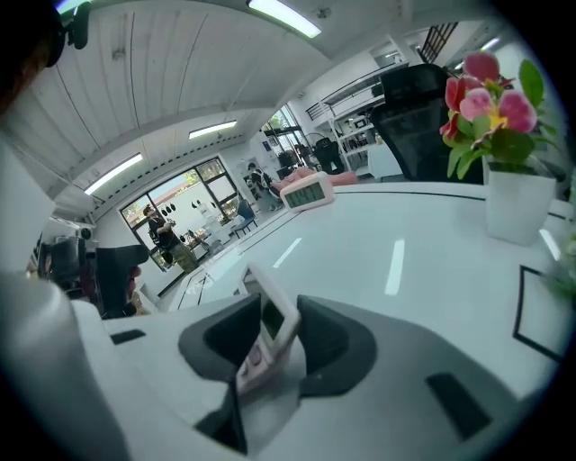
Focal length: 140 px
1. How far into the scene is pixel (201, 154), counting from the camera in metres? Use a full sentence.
From the look of it, pixel (201, 154) is 3.39m from the camera.
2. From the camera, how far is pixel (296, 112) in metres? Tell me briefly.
Pixel (296, 112) sits 3.81m from the camera.
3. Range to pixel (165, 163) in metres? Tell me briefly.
The depth of pixel (165, 163) is 2.80m.
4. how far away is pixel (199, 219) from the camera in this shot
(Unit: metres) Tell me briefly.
Pixel (199, 219) appears at a camera distance of 3.77m.
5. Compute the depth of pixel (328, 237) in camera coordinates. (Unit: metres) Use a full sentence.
The distance from the camera to pixel (328, 237) comes out to 0.21m.
